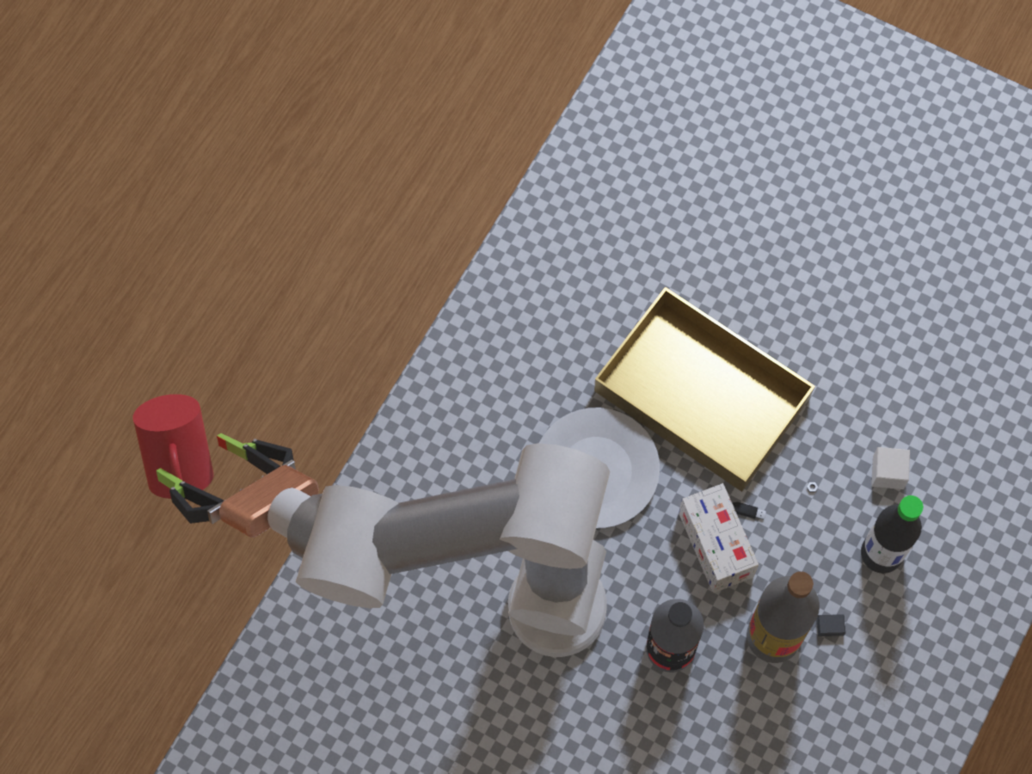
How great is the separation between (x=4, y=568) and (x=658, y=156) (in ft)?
4.892

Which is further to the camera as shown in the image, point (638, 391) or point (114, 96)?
point (114, 96)

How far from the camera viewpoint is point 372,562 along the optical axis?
2124 mm

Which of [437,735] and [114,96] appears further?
[114,96]

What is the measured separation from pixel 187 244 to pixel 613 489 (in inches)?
53.76

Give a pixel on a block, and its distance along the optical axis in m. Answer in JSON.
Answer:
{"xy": [831, 625], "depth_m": 2.585}

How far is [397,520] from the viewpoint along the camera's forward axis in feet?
6.990

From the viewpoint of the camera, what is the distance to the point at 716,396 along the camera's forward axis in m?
2.718

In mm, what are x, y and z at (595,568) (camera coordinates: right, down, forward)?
(104, 236, 2451)

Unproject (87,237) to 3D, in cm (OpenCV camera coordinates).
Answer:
(-84.6, -29.4, 371.3)

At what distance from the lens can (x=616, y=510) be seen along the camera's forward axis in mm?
2654

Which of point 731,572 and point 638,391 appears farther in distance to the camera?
point 638,391

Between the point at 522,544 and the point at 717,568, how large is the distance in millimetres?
524

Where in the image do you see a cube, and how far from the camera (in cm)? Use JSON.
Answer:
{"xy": [890, 468], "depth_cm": 263.2}

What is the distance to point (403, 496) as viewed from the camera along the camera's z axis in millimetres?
2678

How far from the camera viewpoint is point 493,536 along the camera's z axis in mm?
2117

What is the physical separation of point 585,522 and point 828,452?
693 millimetres

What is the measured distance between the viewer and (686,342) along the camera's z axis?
2.747 m

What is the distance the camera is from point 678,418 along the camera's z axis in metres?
2.707
